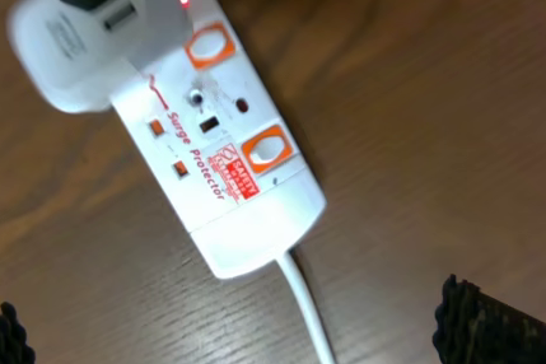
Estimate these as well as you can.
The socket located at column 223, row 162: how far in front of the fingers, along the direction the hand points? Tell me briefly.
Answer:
10.8cm in the pointing direction.
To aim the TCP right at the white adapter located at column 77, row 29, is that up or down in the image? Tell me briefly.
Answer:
Should be up.
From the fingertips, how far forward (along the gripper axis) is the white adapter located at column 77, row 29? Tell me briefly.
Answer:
The white adapter located at column 77, row 29: 9.4cm.
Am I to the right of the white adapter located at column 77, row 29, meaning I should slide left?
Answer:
Yes.
